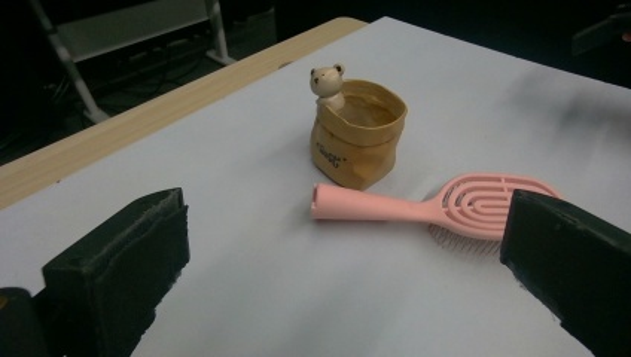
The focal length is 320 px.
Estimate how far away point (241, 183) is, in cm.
31.6
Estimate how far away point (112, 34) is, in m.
1.46
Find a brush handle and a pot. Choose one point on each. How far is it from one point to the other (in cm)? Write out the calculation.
Brush handle: pixel (363, 204), depth ~ 26.4 cm
Pot: pixel (359, 134), depth ~ 25.9 cm
Offset in the image plane ~ 5.7 cm
Depth offset = 26.4 - 25.9 = 0.5 cm
Straight-line distance = sqrt(offset in the image plane**2 + depth offset**2) = sqrt(5.7**2 + 0.5**2) = 5.7 cm
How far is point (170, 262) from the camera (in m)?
0.08
